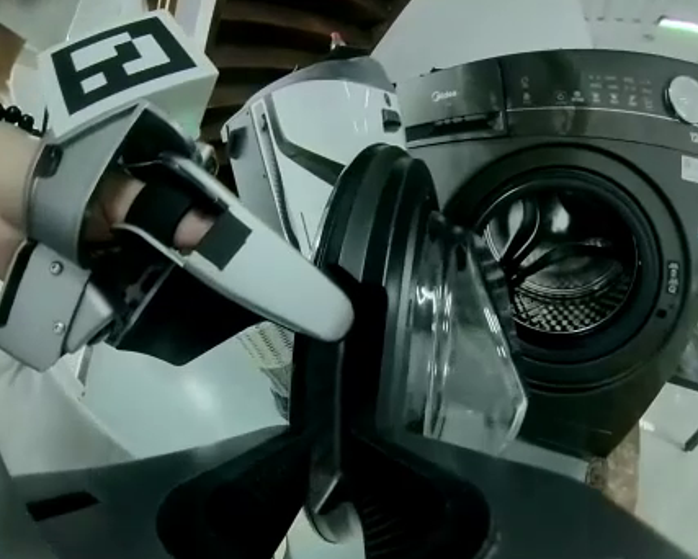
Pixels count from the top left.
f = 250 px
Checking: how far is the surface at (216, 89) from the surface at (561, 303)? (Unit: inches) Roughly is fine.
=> That's roughly 79 inches.
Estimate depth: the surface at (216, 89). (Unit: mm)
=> Somewhere near 1193 millimeters.
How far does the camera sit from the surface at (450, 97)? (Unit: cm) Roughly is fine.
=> It's roughly 37 centimeters from the lens.
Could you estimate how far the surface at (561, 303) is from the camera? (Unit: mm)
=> Close to 696 millimeters.
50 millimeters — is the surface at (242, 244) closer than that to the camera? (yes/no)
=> No.
